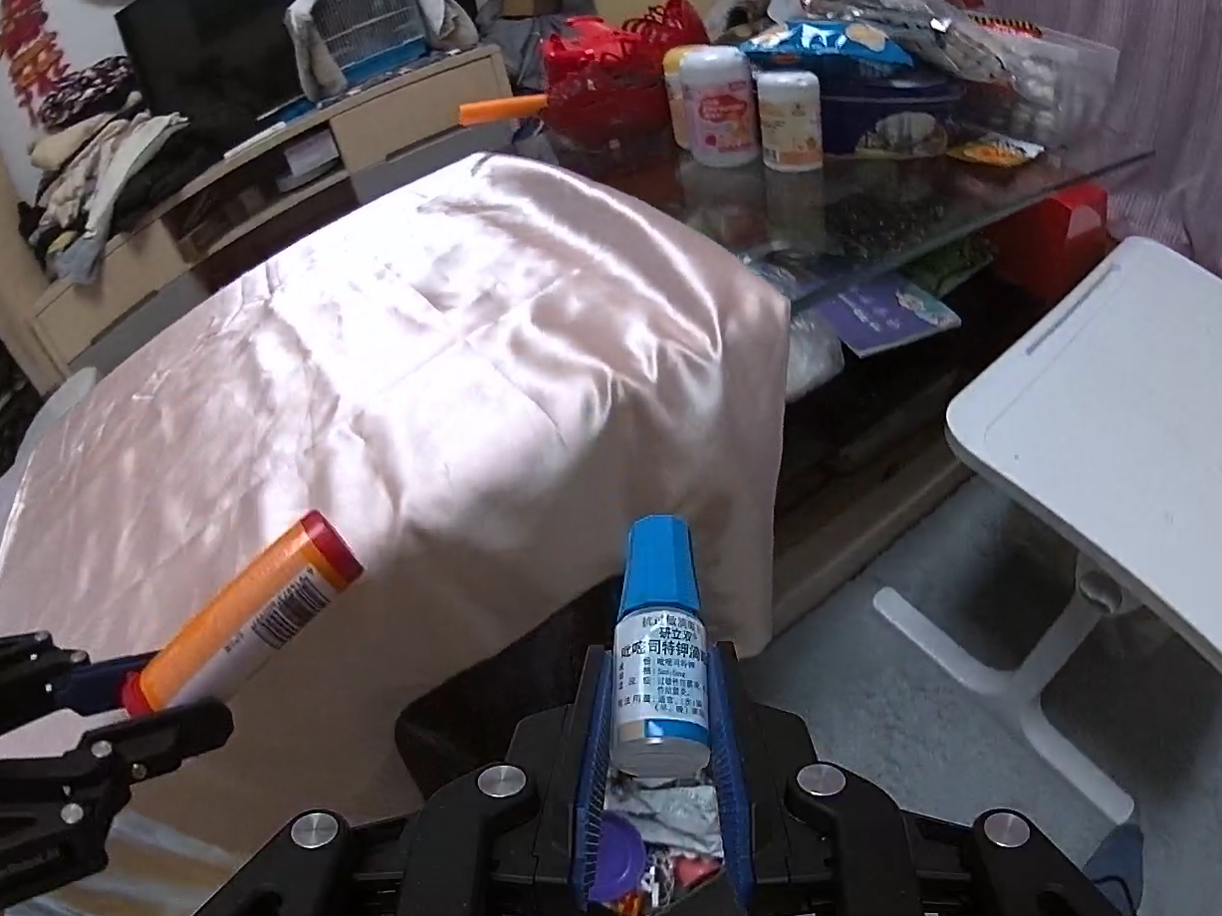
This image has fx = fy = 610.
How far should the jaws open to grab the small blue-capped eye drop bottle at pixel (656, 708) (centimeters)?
About 1.8 cm
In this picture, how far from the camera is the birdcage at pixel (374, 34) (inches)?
About 45.0 in
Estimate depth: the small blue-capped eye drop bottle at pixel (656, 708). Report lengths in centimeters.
About 10.6 cm
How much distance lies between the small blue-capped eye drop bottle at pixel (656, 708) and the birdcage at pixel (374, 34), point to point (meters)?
About 1.853 m
